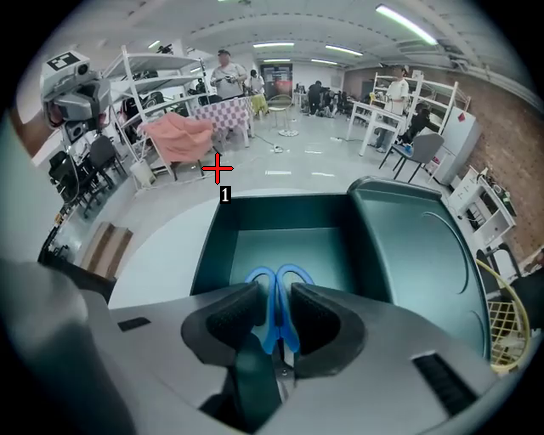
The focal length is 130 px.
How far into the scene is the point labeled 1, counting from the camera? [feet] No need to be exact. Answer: approximately 6 feet
